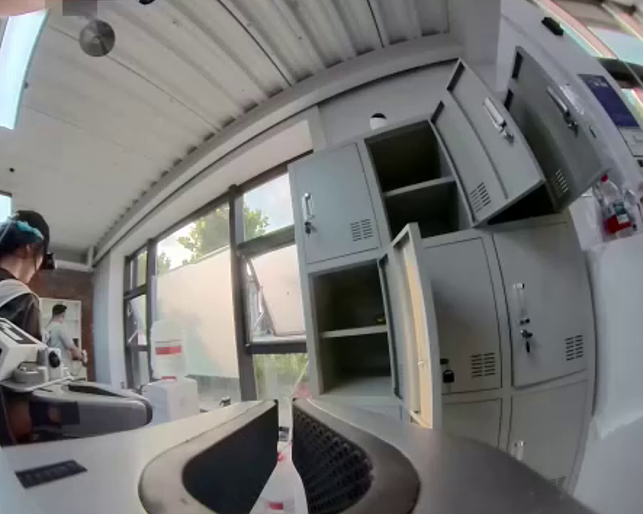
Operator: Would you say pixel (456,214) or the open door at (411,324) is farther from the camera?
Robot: Pixel (456,214)
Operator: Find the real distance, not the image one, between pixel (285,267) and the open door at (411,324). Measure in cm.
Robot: ~136.4 cm
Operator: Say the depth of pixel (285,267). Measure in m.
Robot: ~1.748 m
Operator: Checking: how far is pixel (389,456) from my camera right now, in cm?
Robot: ~5.3 cm
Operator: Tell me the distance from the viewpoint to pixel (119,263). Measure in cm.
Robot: ~275.0 cm
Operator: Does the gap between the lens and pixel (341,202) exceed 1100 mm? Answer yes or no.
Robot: No
